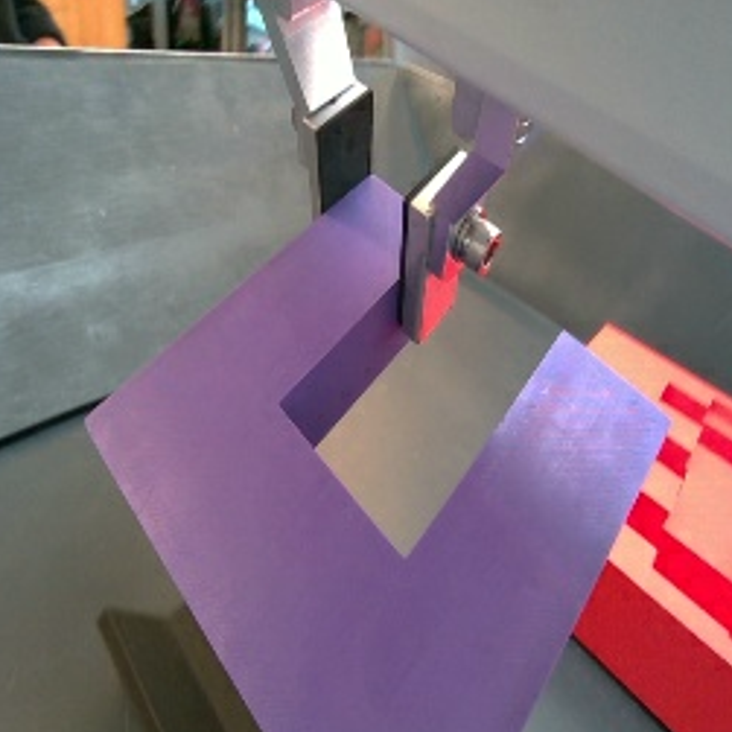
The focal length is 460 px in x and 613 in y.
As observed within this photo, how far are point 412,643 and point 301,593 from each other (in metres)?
0.022

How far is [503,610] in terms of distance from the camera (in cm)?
8.7

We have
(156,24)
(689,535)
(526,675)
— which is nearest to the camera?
(526,675)

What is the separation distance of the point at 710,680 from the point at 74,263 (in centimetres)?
43.0

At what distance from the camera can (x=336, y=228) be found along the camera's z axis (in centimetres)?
13.4

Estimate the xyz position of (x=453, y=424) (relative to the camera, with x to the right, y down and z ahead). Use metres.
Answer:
(0.074, 0.037, 0.386)

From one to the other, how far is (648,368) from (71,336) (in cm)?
45.8

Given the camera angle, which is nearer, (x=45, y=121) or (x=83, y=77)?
(x=45, y=121)

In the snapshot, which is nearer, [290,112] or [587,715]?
[587,715]

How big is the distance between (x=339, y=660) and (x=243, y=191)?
39.8 centimetres

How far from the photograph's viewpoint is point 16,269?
302mm

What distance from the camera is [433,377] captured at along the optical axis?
16.76 inches

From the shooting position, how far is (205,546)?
0.297 feet

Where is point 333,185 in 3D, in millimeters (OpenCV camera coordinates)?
(-10, -41, 136)

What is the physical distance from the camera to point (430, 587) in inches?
3.48

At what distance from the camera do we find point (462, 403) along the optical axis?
407 millimetres

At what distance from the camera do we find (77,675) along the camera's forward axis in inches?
8.33

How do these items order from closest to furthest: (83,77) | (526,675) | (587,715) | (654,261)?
(526,675) → (587,715) → (83,77) → (654,261)

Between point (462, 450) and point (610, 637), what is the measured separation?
142 millimetres

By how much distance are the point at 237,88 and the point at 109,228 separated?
17.7 cm

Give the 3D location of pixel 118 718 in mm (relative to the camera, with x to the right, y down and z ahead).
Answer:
(-113, 121, 204)

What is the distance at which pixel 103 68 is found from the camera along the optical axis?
36.7 centimetres

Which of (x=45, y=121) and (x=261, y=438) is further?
(x=45, y=121)
